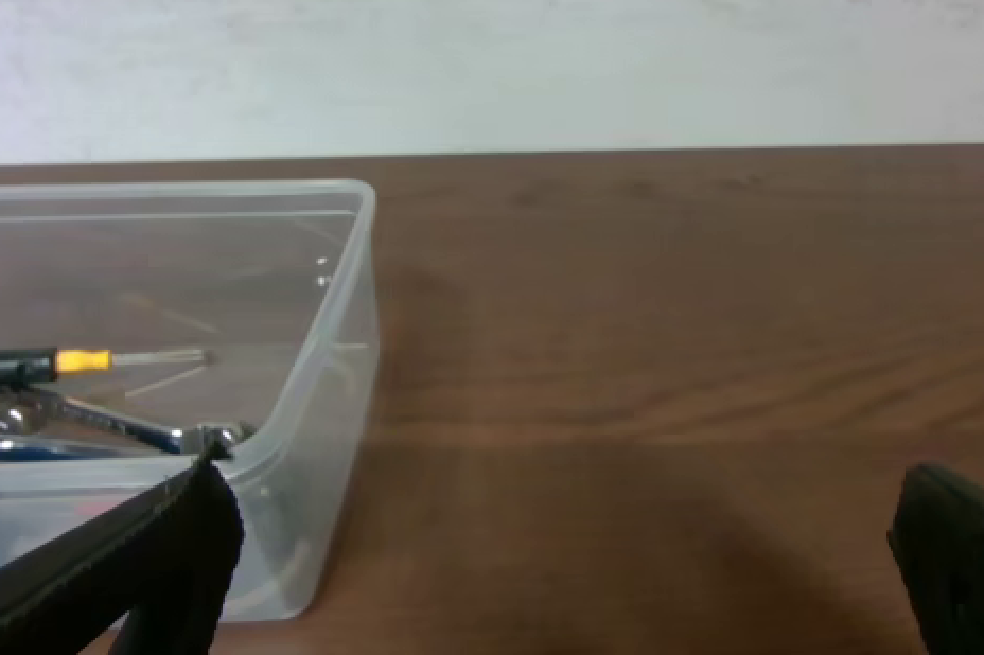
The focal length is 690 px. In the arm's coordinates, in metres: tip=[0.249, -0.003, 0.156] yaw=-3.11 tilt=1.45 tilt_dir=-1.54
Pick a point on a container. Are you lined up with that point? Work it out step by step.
Container: pixel (149, 266)
Spot straight below the gripper: below the picture
Offset right in the picture ≈ -0.215 m
Offset up in the picture ≈ 0.237 m
Picture right, in the arm's axes = (cos(yaw), sin(yaw)) = (cos(-3.11), sin(-3.11)) = (-1.000, -0.032)
Picture up, in the arm's axes = (-sin(yaw), cos(yaw)) = (0.032, -1.000)
Move = offset right × picture right + offset up × picture up = -0.215 × (-1.000, -0.032) + 0.237 × (0.032, -1.000) = (0.223, -0.230) m
New position = tip + move = (0.249, -0.003) + (0.223, -0.230) = (0.472, -0.233) m
Distance to move = √(0.223² + (-0.230)²) = 0.320 m
Lined up (within 0.02 m)? 0.320 ≥ 0.02, so no
